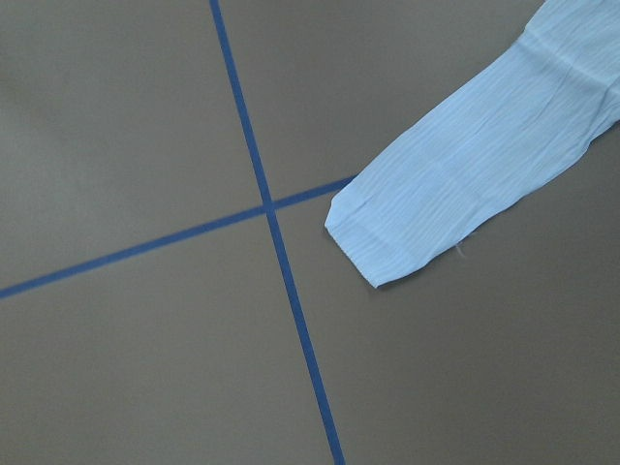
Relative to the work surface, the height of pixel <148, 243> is 0.000 m.
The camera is 0.461 m above the work surface.
